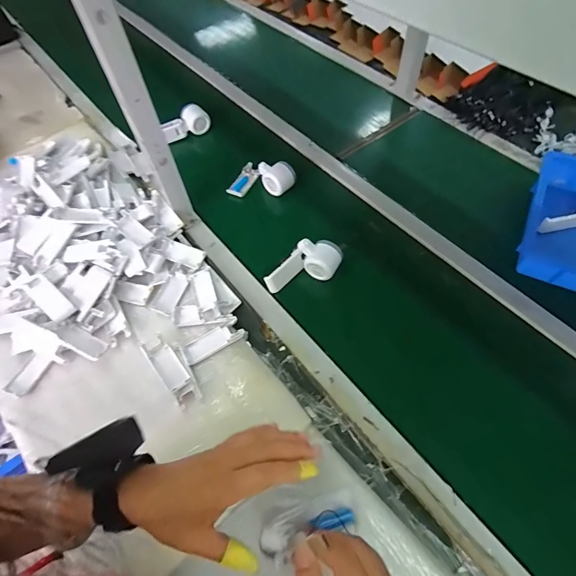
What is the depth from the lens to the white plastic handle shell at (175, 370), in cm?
57.9
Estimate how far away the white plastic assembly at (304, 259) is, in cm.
67.2
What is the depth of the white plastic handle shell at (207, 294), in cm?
65.1
